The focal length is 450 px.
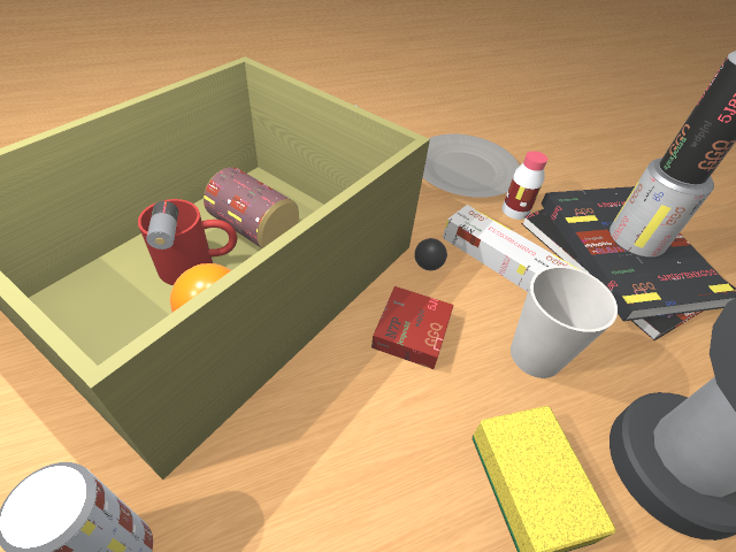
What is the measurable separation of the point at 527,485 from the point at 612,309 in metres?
0.19

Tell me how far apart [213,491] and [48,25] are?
1172 millimetres

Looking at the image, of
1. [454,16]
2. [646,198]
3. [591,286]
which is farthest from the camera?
[454,16]

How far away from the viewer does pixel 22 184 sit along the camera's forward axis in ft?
1.52

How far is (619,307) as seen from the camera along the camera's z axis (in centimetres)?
55.4

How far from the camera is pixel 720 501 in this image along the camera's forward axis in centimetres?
39.5

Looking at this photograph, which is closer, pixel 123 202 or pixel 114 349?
pixel 114 349

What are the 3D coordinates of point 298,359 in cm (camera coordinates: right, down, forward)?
(-7.7, 9.2, 50.1)

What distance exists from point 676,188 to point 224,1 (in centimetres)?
121.9

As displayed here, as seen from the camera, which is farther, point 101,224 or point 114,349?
point 101,224

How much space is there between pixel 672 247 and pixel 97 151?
0.73 meters

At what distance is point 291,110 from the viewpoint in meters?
0.61

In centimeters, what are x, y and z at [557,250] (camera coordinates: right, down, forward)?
(26.9, -3.7, 64.3)

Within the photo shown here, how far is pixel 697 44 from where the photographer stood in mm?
1271

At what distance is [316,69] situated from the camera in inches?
39.10

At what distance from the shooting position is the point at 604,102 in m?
0.98

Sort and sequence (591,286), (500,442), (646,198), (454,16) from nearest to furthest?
(500,442), (591,286), (646,198), (454,16)

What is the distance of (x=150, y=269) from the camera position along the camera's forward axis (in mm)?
570

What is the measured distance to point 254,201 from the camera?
1.845ft

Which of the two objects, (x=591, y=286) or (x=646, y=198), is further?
(x=646, y=198)

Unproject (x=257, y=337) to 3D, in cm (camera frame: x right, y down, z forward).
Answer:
(-10.2, 5.7, 41.7)

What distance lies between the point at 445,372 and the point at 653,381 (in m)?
0.24

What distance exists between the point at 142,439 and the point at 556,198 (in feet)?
2.00
